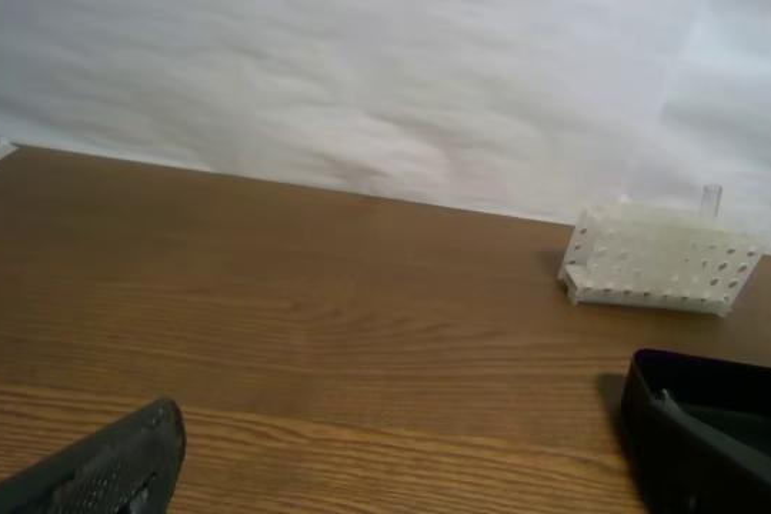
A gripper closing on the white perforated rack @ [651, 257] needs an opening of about 4.0 in.
